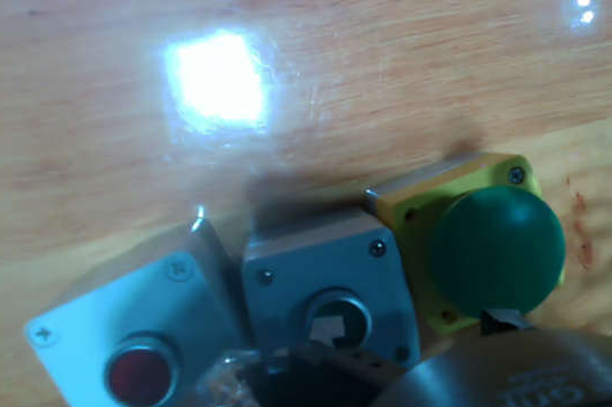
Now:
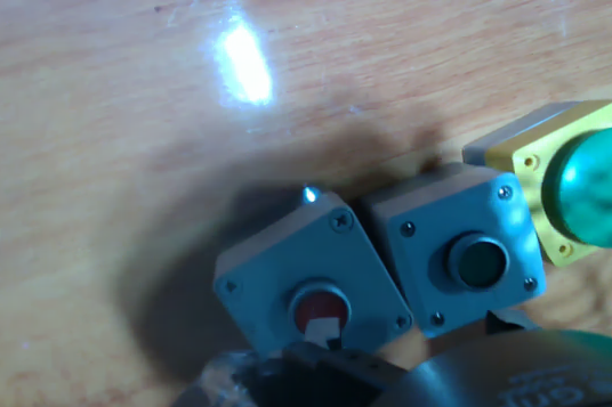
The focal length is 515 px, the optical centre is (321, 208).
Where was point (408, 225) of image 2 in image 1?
[265, 273]
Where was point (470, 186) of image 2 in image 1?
[341, 237]
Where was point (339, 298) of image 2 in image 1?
[162, 355]
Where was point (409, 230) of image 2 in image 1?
[266, 279]
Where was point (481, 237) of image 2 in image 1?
[342, 296]
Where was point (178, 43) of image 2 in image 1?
[54, 55]
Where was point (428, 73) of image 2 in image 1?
[331, 109]
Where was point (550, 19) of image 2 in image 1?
[468, 63]
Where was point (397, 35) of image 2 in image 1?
[298, 66]
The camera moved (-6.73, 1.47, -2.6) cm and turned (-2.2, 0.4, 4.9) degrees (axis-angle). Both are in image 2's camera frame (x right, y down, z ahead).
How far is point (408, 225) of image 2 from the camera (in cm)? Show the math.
Match in image 1: (265, 273)
Lens distortion: small
Without the rotation = (265, 273) rotated by (2.2, -0.4, -4.9) degrees = (267, 258)
Parallax in x = 267 - 408 = -141 px
Pixels from centre = 267 - 321 = -54 px
Depth = (focal length * move right - pixels from centre * move ahead) / parallax = (515 * (-6.73) - (-54) * (-2.6)) / (-141) = (-3465.95 - 140.4) / (-141) = -3606.35 / (-141) = 25.6 cm
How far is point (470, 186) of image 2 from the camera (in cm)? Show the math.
Match in image 1: (341, 237)
Lens distortion: small
Without the rotation = (341, 237) rotated by (2.2, -0.4, -4.9) degrees = (339, 216)
Parallax in x = 339 - 470 = -131 px
Pixels from centre = 339 - 321 = 18 px
Depth = (focal length * move right - pixels from centre * move ahead) / parallax = (515 * (-6.73) - 18 * (-2.6)) / (-131) = (-3465.95 - (-46.8)) / (-131) = -3419.15 / (-131) = 26.1 cm
